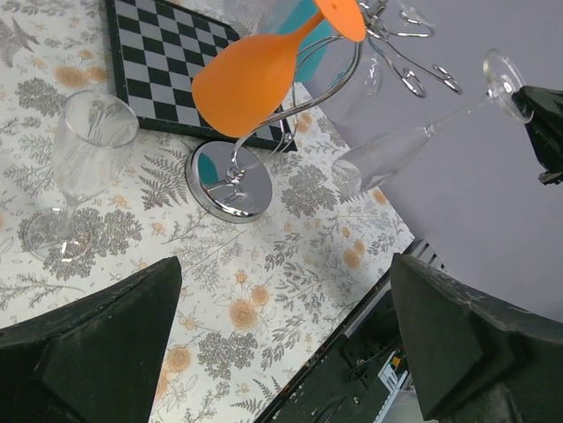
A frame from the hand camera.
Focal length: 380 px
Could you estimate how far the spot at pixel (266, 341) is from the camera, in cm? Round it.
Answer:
roughly 51 cm
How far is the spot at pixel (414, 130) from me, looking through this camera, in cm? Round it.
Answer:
roughly 38 cm
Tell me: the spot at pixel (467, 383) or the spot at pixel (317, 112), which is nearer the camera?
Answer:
the spot at pixel (467, 383)
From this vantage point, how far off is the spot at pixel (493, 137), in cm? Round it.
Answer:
roughly 71 cm
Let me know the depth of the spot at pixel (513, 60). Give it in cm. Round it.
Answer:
roughly 65 cm
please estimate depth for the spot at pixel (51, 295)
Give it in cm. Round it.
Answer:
roughly 40 cm
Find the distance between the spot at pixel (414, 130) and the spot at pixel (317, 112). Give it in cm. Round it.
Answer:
roughly 51 cm
